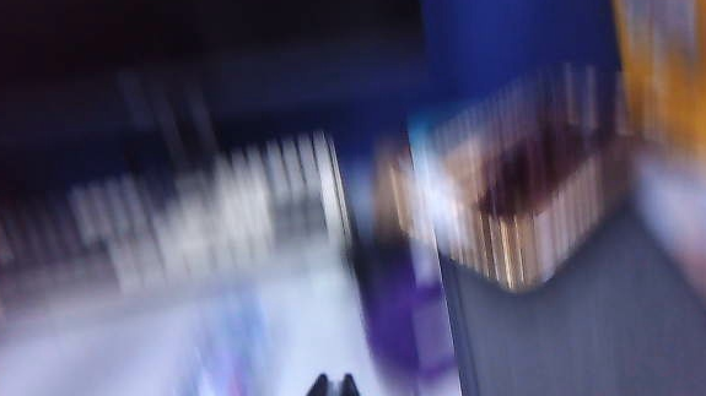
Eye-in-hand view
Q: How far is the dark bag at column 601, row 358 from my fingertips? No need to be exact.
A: 12 in
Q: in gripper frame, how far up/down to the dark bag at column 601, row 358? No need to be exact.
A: down by 8 in
